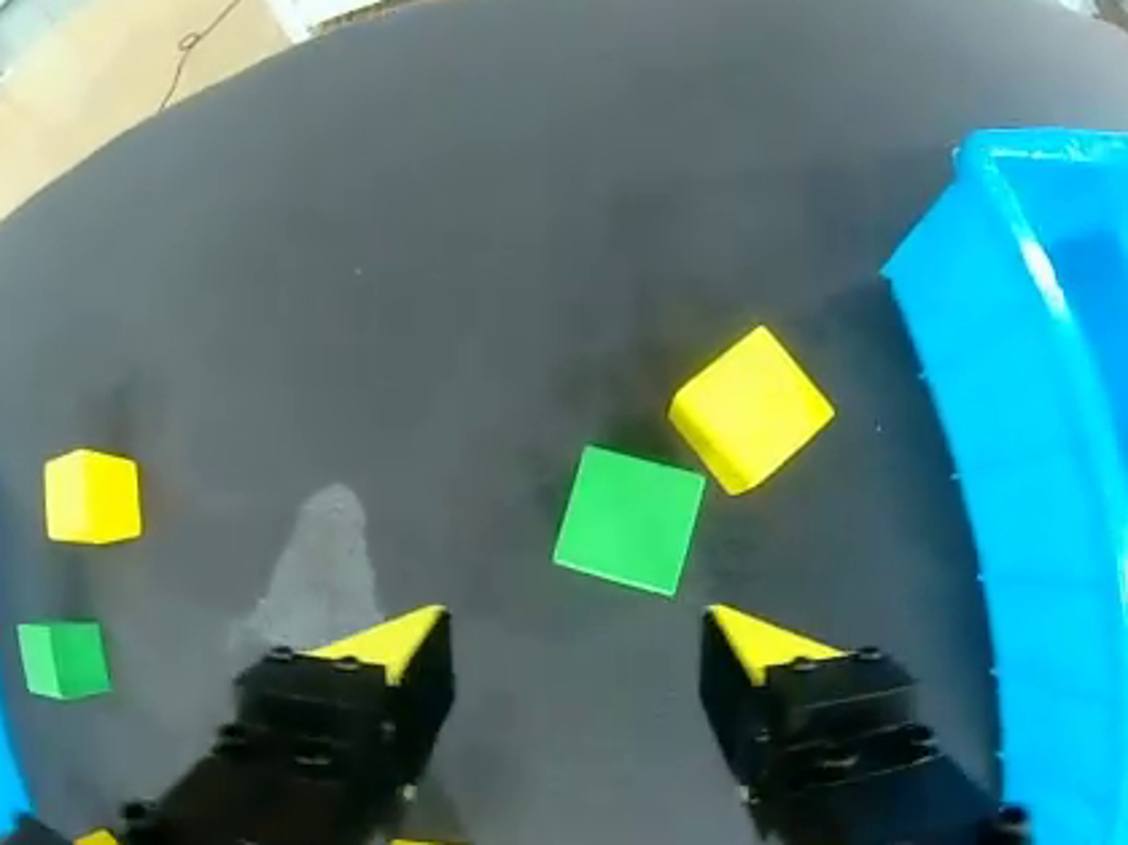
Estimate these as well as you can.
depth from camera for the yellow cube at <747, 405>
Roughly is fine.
132 millimeters

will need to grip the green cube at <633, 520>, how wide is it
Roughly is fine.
29 millimeters

